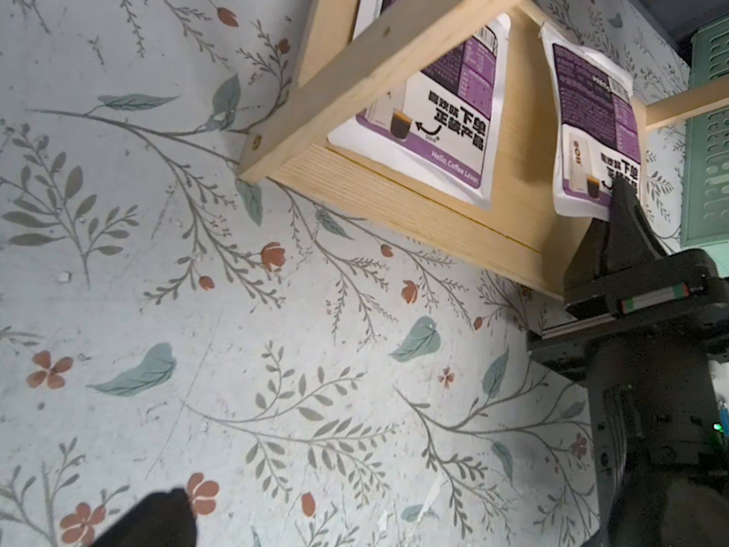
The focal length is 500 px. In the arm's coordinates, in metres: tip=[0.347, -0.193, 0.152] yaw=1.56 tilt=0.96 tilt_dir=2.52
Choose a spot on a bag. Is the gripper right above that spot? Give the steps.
Bag: at (599, 144)
Spot straight below the gripper: (203, 446)
Gap right in the picture ≈ 0.199 m
Gap up in the picture ≈ 0.152 m
Picture right, in the arm's axes = (cos(yaw), sin(yaw)) = (cos(1.56), sin(1.56)) = (0.011, 1.000)
Picture up, in the arm's axes = (-sin(yaw), cos(yaw)) = (-1.000, 0.011)
Move = gap right × picture right + gap up × picture up = 0.199 × (0.011, 1.000) + 0.152 × (-1.000, 0.011) = (-0.150, 0.201) m
Target = tip + move = (0.347, -0.193) + (-0.150, 0.201) = (0.197, 0.008) m
Length of the move = √((-0.150)² + 0.201²) = 0.251 m
Lined up (within 0.02 m)? 0.251 ≥ 0.02, so no
